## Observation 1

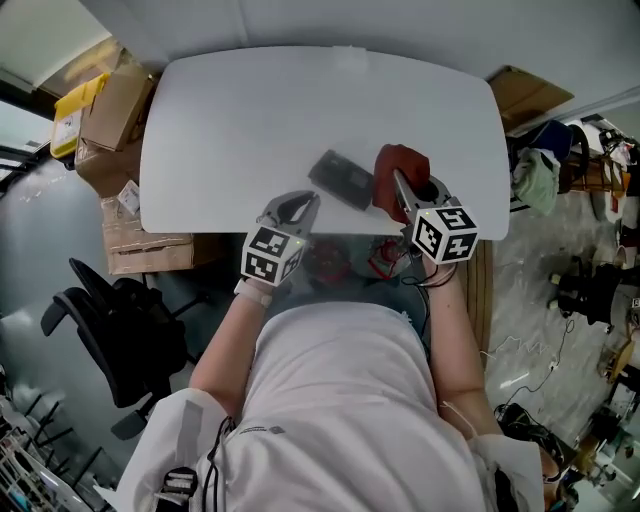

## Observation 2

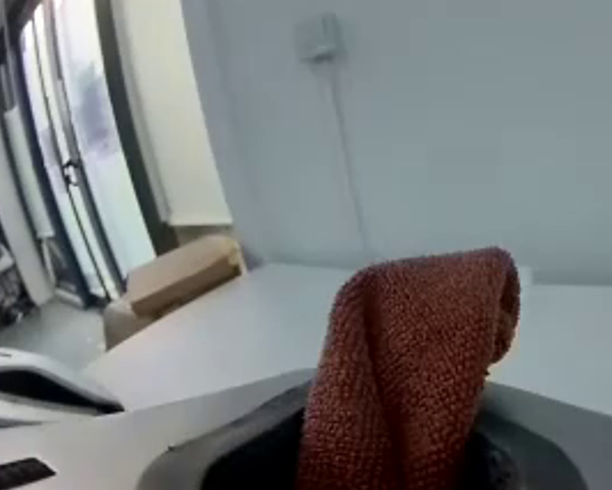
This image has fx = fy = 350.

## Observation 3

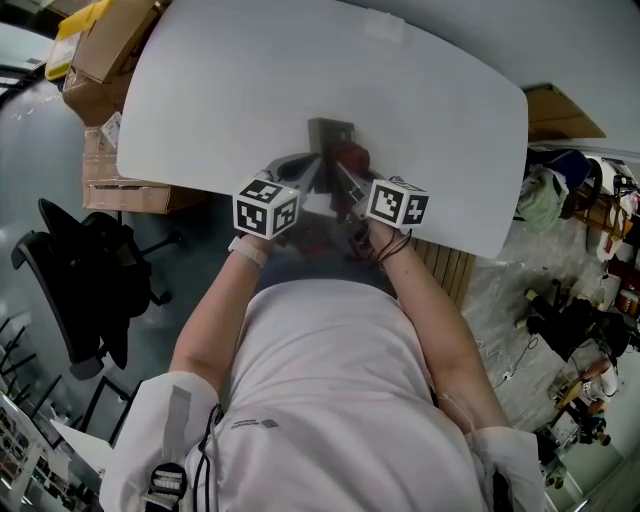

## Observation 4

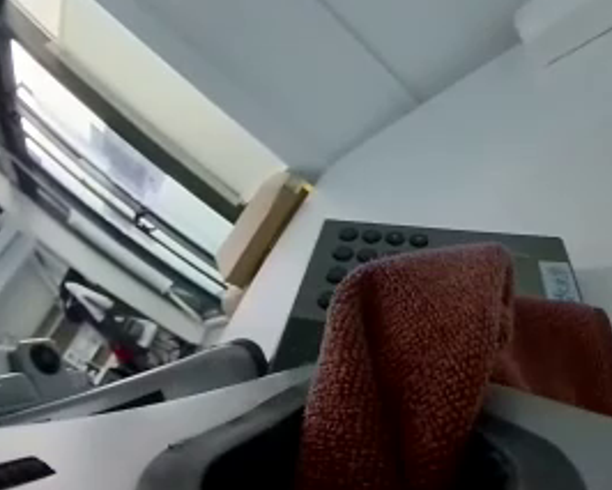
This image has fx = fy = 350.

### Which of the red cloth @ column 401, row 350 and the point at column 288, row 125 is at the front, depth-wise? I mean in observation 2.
red cloth @ column 401, row 350

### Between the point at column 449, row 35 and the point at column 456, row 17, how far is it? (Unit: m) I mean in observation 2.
0.034

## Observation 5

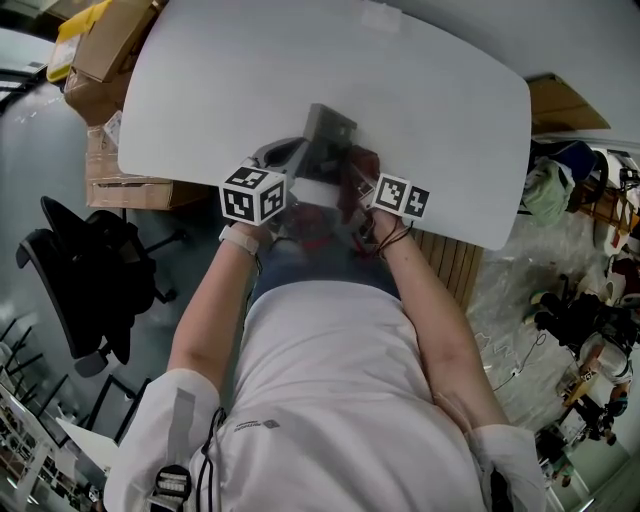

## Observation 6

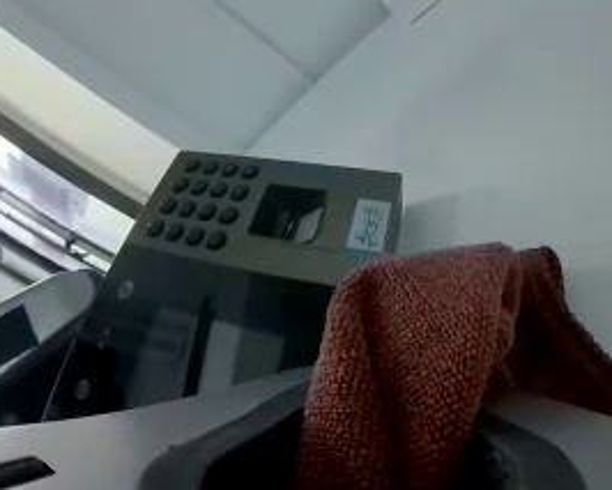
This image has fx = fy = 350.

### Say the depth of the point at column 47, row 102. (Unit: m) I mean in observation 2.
2.046

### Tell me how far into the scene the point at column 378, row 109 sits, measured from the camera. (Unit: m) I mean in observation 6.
0.298

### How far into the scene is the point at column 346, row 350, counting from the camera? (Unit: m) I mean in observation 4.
0.077

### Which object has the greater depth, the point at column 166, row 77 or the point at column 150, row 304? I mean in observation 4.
point at column 150, row 304

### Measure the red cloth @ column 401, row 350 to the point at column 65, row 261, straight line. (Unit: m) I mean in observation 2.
3.352

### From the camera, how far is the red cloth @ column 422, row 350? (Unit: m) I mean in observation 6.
0.076

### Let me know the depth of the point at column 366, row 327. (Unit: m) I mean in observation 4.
0.081

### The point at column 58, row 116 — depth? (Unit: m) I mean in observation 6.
1.275

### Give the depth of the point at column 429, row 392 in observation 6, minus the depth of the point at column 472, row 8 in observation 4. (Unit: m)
-0.342

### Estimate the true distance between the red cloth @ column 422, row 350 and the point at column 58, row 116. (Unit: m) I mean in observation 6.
1.694

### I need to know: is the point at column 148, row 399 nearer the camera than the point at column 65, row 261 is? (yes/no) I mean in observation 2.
Yes.

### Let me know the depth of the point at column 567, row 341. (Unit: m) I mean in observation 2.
0.362

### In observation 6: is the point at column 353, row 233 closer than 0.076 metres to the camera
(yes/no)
No.

